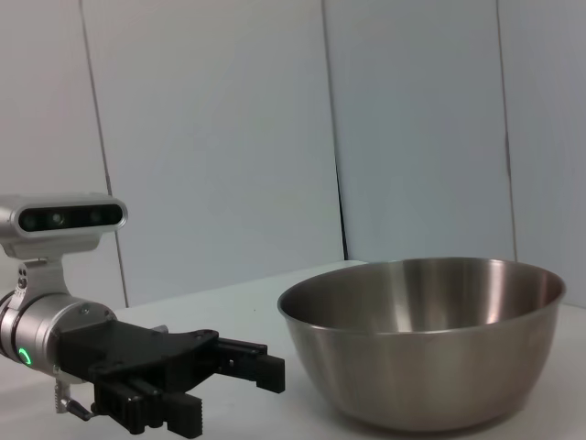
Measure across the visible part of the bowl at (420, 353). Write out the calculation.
True span: about 18.0 cm
Edges: (297, 350), (552, 340)
Span in the image = sqrt((552 - 297)^2 + (350 - 340)^2) = 255 px
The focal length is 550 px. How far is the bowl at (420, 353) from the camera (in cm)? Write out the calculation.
Distance from the camera = focal length * true span / span in the image = 550 * 18.0 / 255 = 38.8 cm
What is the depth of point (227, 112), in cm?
93.5
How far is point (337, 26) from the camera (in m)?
0.990
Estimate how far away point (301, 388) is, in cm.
49.9
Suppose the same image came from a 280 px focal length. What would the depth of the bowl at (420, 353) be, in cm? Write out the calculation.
Distance from the camera = focal length * true span / span in the image = 280 * 18.0 / 255 = 19.8 cm
